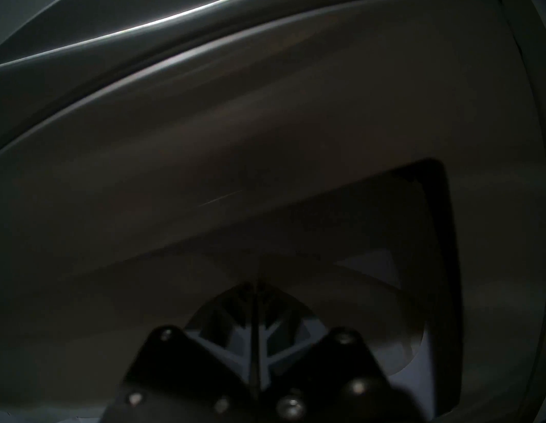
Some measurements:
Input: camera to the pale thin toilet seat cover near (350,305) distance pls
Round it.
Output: 4 in
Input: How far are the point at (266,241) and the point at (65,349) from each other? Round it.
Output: 4 in
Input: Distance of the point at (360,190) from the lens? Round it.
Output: 3 in
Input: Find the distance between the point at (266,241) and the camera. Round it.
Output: 4 in
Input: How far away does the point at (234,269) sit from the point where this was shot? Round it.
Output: 4 in
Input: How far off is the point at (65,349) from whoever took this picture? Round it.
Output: 4 in
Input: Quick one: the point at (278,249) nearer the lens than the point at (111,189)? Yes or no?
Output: No
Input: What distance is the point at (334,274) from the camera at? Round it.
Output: 4 in
